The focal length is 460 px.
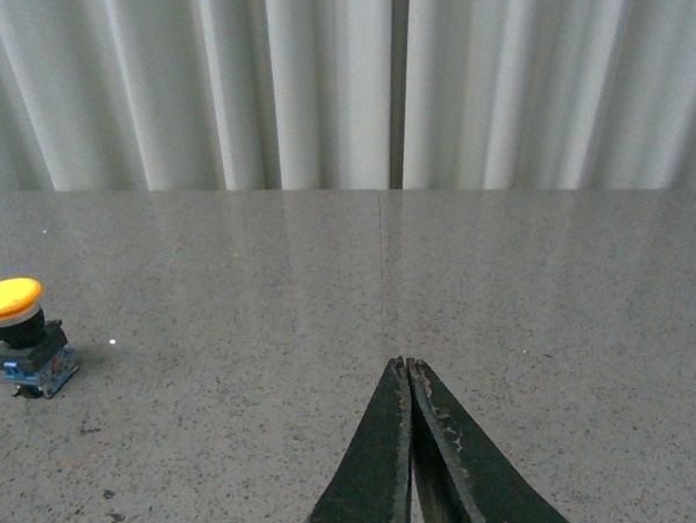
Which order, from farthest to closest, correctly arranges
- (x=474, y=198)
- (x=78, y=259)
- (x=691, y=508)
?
1. (x=474, y=198)
2. (x=78, y=259)
3. (x=691, y=508)

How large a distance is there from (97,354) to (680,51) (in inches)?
30.17

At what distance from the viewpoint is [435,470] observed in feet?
0.236

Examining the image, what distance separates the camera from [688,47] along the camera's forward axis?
0.593 meters

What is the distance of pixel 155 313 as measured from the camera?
408mm

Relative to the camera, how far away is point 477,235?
21.36 inches

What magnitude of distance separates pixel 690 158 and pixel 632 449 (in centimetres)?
59.2

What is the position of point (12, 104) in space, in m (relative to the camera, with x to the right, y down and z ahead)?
(-0.488, -0.228, 0.669)

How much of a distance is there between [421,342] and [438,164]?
1.275ft

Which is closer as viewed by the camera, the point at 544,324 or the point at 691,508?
the point at 691,508

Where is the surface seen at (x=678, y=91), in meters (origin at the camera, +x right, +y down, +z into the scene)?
(0.452, -0.232, 0.620)

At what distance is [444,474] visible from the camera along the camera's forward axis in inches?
2.64

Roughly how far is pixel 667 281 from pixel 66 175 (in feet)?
2.610

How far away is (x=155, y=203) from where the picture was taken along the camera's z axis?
2.079 feet

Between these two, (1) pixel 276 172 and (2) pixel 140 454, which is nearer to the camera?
(2) pixel 140 454

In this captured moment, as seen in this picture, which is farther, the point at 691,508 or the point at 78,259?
the point at 78,259

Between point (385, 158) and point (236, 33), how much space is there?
25.9 cm

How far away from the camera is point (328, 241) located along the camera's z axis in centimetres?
53.0

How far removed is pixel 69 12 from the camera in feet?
1.979

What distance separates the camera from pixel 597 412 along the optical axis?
0.987 ft

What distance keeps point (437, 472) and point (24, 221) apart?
67.7 cm

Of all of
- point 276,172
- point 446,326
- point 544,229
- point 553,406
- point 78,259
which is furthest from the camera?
point 276,172

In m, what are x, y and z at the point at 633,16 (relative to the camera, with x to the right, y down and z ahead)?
(0.370, -0.317, 0.590)
